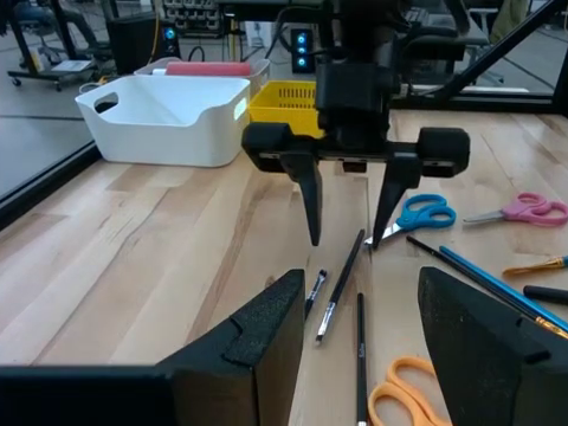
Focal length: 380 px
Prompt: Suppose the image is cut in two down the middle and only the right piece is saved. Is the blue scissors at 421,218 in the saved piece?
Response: Yes

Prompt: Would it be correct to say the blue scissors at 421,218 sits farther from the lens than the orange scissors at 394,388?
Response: Yes

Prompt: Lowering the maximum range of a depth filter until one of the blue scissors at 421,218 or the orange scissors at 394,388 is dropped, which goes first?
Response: The blue scissors

